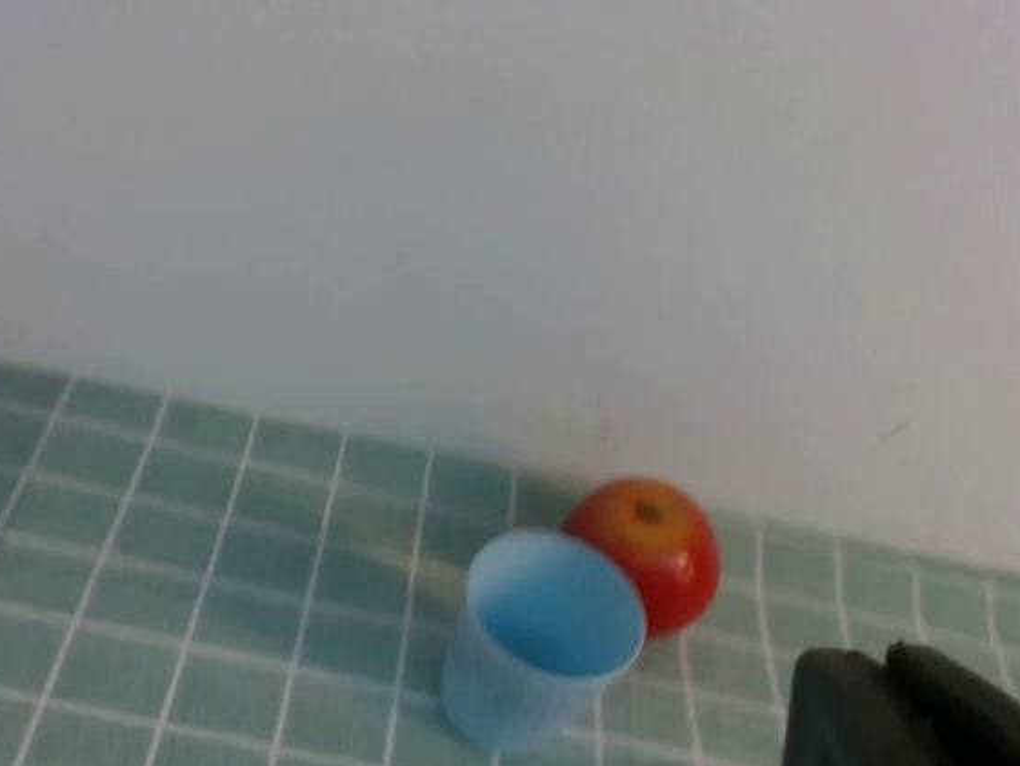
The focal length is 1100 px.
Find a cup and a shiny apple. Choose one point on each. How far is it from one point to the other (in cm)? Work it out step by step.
Cup: pixel (537, 639), depth: about 50.9 cm
Shiny apple: pixel (650, 548), depth: about 50.2 cm
Difference in the image plane: about 6.6 cm
Depth difference = 50.9 - 50.2 = 0.7 cm
Total distance = sqrt(difference in the image plane^2 + depth difference^2) = sqrt(6.6^2 + 0.7^2) = 6.6 cm
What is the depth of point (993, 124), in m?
0.462
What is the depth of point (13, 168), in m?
0.501
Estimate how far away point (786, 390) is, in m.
0.572
